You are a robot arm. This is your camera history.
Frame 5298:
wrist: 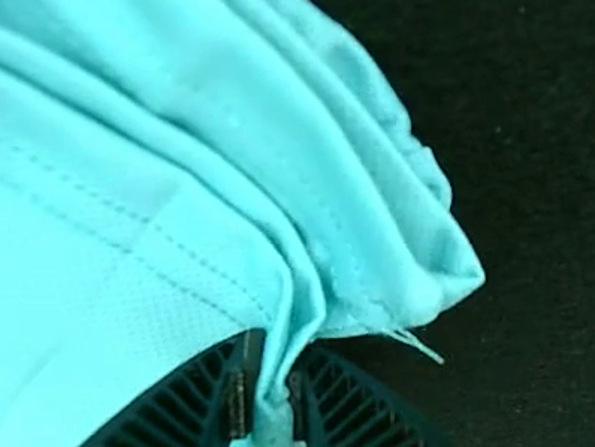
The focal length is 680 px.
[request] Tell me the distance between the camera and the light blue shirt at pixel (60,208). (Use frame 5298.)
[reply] 5 inches
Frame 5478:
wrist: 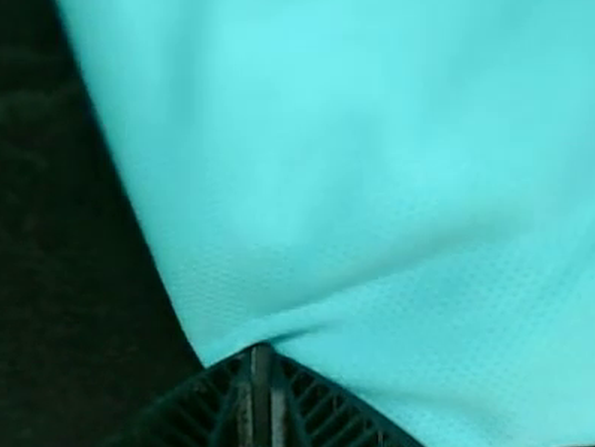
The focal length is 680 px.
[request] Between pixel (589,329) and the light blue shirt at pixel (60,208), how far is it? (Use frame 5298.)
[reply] 5 inches
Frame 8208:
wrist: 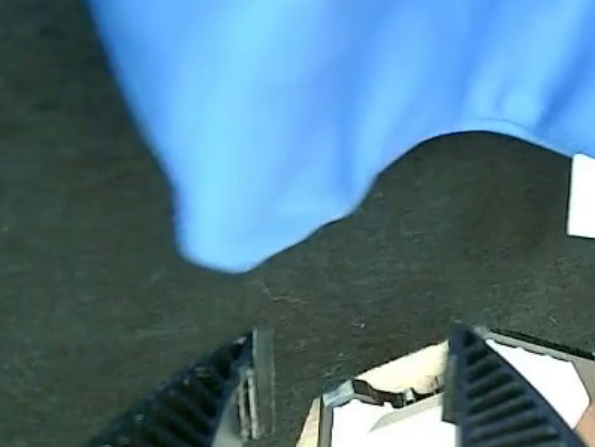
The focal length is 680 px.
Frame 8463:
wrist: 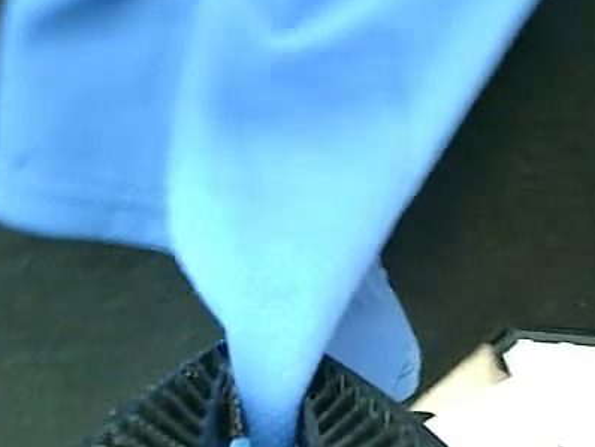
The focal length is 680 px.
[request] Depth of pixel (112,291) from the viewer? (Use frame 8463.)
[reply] 9 inches
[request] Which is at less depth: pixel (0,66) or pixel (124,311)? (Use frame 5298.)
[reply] Pixel (0,66)
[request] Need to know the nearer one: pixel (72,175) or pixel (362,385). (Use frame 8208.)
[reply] Pixel (72,175)
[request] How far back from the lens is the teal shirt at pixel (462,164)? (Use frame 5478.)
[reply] 5 inches
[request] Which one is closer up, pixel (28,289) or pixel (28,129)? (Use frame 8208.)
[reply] Pixel (28,129)
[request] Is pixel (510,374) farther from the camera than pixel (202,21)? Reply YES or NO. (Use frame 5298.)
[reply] YES
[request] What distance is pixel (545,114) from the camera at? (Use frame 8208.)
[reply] 7 inches
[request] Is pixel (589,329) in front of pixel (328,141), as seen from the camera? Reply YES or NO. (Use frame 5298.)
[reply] NO
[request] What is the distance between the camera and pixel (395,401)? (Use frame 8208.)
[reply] 11 inches
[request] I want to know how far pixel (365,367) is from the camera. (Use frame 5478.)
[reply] 5 inches
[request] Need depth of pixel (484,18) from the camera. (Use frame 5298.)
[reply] 5 inches
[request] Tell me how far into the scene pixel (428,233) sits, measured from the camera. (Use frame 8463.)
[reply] 10 inches
